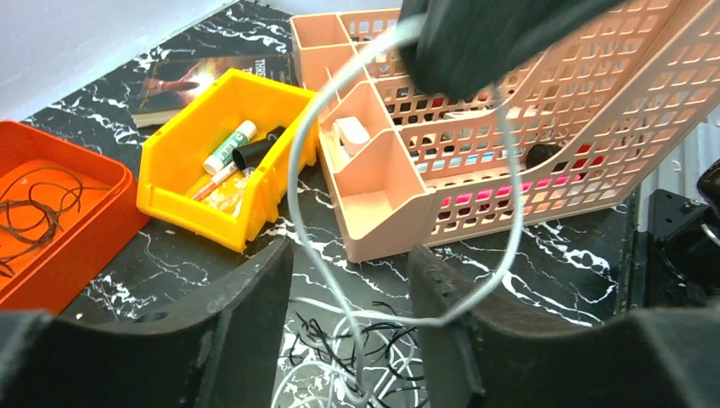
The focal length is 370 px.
Prompt: please estimate depth for the point at 424,62
Response: 62 millimeters

Prompt: please estimate depth for the point at 272,102
Response: 418 millimeters

Prompt: please estimate depth for the point at 199,22
Response: 640 millimeters

Prompt: please estimate depth for the point at 457,125
Response: 366 millimeters

Prompt: please estimate depth for the point at 393,327
Response: 320 millimeters

Prompt: please estimate depth for the point at 301,376
Response: 291 millimeters

Prompt: At what distance from the camera does the point at 71,263 appear?
Response: 307 millimeters

